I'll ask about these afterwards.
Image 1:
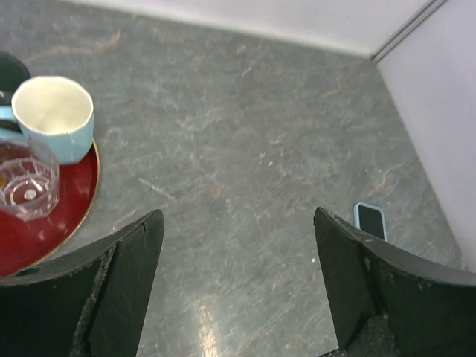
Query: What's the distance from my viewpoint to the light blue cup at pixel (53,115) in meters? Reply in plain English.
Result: The picture puts the light blue cup at pixel (53,115) at a depth of 0.387 m.
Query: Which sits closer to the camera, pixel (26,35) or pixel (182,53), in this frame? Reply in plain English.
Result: Pixel (26,35) and pixel (182,53) differ in depth, and the closer of them is pixel (26,35).
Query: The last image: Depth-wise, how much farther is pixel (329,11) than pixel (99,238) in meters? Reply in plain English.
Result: The additional distance from the camera to pixel (329,11), beyond pixel (99,238), is 0.339 m.
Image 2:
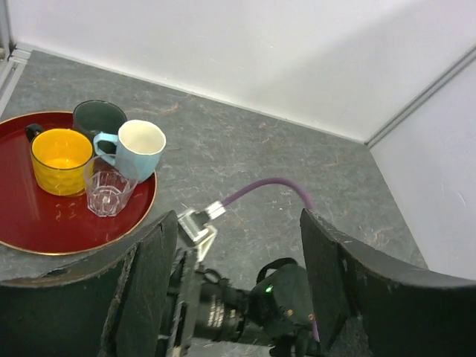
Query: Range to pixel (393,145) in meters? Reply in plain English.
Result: Pixel (393,145) is at a depth of 1.085 m.
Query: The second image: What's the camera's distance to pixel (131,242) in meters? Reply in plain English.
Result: Seen from the camera, pixel (131,242) lies at a depth of 0.098 m.
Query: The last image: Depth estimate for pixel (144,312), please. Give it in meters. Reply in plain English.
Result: Looking through the camera, pixel (144,312) is about 0.098 m away.
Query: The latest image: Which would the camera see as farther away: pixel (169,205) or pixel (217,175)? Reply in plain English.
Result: Ranking pixel (169,205) and pixel (217,175) by depth, the farther comes out as pixel (217,175).
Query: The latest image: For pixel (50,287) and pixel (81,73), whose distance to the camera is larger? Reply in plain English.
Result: Looking at pixel (50,287) and pixel (81,73), the one further back is pixel (81,73).
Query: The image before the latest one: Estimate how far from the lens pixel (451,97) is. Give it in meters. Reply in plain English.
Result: Seen from the camera, pixel (451,97) lies at a depth of 0.770 m.
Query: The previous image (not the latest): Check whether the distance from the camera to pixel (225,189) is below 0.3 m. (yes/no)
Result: No
